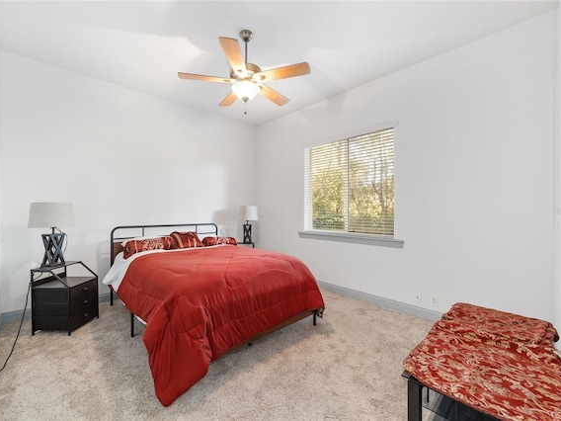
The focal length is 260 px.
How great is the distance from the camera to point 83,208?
3.28 m

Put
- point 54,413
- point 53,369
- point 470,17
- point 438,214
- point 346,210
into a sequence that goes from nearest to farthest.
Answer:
point 54,413, point 53,369, point 470,17, point 438,214, point 346,210

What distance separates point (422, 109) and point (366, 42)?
1.01 metres

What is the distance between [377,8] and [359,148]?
5.66 feet

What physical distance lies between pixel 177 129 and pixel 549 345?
4.62m

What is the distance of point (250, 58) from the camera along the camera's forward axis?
9.61 feet

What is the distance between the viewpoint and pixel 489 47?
2.63 m

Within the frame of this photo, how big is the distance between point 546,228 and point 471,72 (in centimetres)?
165

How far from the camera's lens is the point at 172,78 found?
11.1ft

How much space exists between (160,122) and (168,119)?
0.47 ft

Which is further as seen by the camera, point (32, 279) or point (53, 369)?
point (32, 279)

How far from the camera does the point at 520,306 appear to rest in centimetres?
246

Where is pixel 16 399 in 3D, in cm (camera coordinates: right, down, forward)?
(-174, 124, 166)

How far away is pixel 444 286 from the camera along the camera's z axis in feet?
9.50

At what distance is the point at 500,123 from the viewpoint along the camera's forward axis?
2.56 meters

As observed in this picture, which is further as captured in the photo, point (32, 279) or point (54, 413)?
point (32, 279)

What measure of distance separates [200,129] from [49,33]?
2195mm

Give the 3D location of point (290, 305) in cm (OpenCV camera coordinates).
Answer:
(9, 91, 250)

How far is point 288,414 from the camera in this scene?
1.60m

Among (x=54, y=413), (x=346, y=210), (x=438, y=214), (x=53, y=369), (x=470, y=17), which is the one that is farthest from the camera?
(x=346, y=210)

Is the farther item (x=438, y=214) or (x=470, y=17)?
(x=438, y=214)

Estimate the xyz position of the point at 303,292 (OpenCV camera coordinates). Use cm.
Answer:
(23, 83, 265)

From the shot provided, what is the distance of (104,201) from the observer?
3.45 metres
